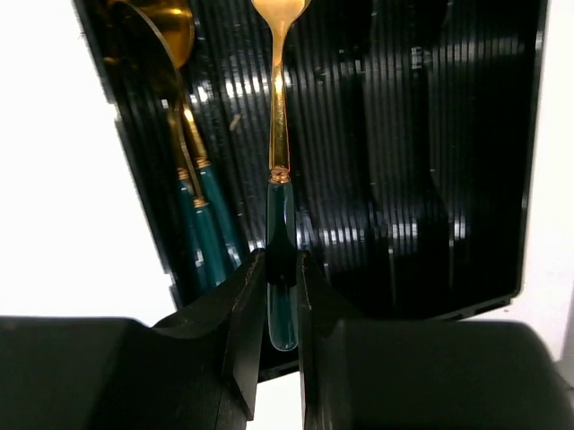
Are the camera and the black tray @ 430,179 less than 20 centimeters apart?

nope

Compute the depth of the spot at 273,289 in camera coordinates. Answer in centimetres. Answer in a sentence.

The spot at 273,289 sits about 13.7 centimeters away.

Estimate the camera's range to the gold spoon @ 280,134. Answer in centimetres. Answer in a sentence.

The gold spoon @ 280,134 sits about 12.8 centimeters away.

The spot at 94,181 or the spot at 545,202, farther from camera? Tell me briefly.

The spot at 545,202.

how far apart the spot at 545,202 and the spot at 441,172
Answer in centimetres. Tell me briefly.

Estimated: 11.2 centimeters.

